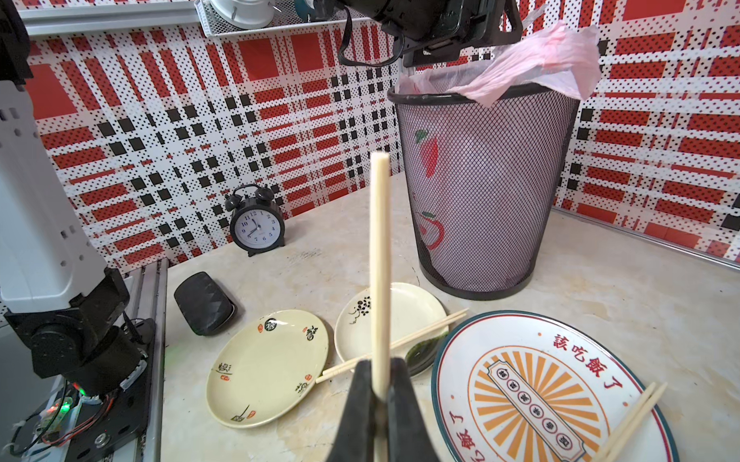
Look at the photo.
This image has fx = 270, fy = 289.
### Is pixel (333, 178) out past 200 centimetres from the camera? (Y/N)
N

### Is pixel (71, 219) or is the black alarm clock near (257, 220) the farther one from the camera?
black alarm clock near (257, 220)

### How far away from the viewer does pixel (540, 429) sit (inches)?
10.1

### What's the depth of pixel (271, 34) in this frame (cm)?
60.1

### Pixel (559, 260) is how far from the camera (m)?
0.443

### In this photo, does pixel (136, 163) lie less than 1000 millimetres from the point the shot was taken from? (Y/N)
Y

